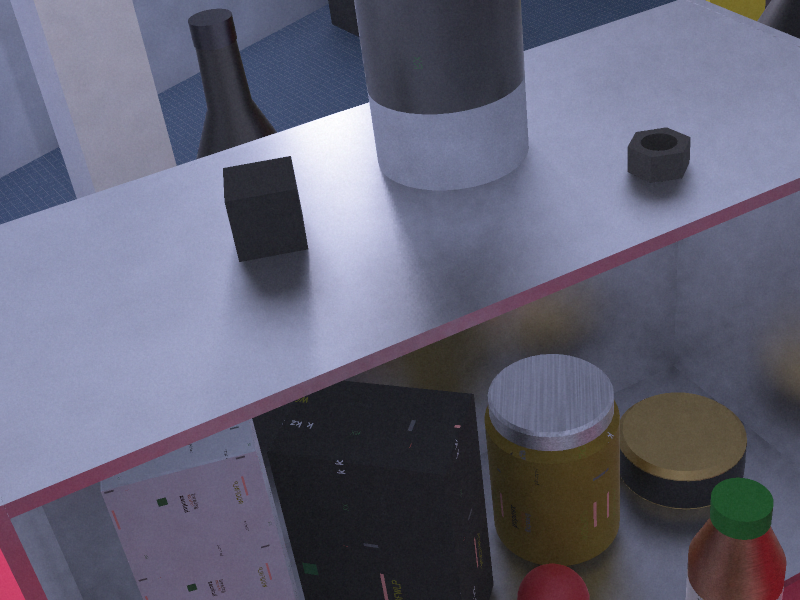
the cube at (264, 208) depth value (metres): 0.476
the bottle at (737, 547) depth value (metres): 0.547
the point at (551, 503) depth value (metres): 0.657
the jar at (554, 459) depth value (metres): 0.637
